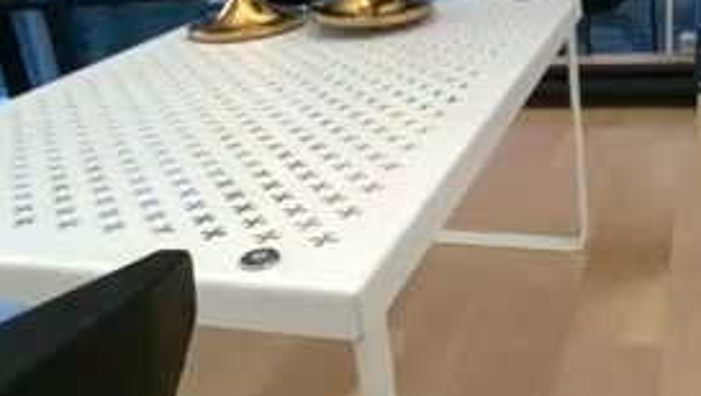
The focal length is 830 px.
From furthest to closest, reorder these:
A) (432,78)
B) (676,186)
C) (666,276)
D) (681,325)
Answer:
(676,186)
(666,276)
(681,325)
(432,78)

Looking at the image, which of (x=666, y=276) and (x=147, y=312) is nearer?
(x=147, y=312)

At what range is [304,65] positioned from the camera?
383 mm

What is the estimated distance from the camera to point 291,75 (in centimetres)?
36.6

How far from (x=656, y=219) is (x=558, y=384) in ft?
0.595

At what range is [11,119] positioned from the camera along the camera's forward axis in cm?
35.7

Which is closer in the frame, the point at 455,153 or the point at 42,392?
the point at 42,392

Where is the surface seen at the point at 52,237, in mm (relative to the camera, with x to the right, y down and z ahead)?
(-81, 11, 236)

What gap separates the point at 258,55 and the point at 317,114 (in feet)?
0.362

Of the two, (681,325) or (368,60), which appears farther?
(681,325)

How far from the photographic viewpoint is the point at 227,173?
266mm

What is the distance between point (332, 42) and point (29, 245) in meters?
0.222

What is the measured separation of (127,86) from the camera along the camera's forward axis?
386 millimetres

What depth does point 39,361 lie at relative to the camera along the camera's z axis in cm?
7.7

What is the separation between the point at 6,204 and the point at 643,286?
1.093ft

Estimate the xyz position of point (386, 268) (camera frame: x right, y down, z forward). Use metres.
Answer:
(0.009, 0.016, 0.198)

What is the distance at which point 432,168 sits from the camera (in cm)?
24.7

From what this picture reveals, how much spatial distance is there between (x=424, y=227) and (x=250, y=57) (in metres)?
0.215

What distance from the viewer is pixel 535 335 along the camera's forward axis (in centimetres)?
43.1

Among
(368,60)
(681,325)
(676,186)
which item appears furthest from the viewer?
(676,186)

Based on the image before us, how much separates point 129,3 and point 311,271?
2229mm

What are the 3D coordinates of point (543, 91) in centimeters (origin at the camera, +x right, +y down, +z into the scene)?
(18.1, -10.0, 76.3)

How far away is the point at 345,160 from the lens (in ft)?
0.860
